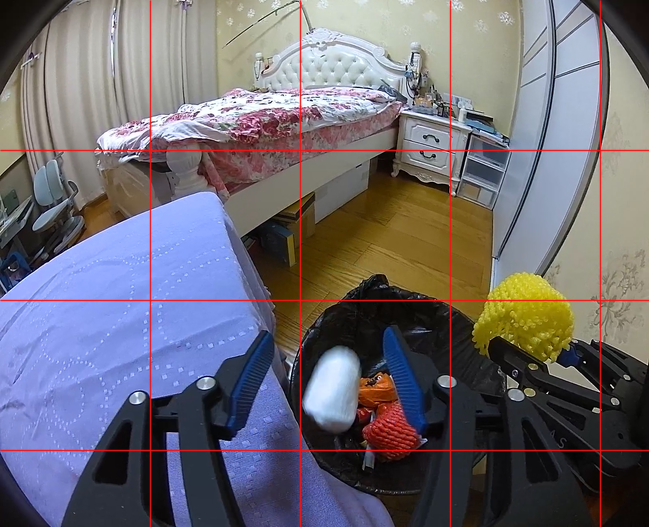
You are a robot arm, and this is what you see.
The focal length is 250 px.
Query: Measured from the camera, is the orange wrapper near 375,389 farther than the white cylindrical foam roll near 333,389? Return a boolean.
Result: true
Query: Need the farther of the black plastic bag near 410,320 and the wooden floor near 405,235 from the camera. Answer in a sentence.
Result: The wooden floor, it's more distant.
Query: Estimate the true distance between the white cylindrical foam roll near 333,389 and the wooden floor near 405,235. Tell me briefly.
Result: Around 113.4 cm, point to point.
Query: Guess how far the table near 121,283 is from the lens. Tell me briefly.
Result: Looks like 18.6 cm.
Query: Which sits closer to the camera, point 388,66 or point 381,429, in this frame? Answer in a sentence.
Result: The closer one is point 381,429.
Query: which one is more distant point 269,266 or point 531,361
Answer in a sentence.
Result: I'd go with point 269,266.
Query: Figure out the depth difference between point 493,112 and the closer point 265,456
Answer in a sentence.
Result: My estimate is 125.2 cm.
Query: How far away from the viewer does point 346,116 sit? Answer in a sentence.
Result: It's about 99.2 cm away.
